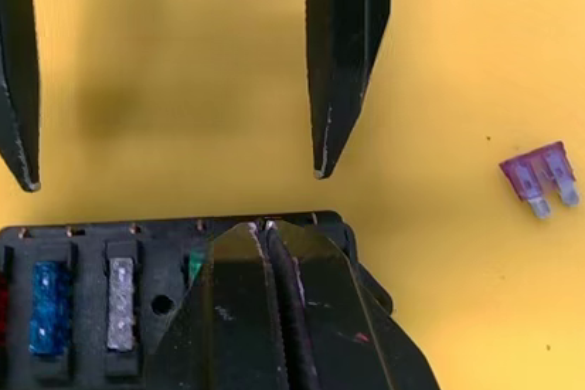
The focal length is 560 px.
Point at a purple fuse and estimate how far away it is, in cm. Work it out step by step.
Position in the image: (543, 166)
Opposite edges: (516, 192), (572, 172)
Span in pixels = sqrt((572 - 516)^2 + (192 - 172)^2) = 59 px
True span: about 1.7 cm
Depth = focal length * true span / span in pixels = 560 * 1.7 / 59 = 16.1 cm
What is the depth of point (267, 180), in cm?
15.8
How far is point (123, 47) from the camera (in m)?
0.173
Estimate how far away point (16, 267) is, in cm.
12.7
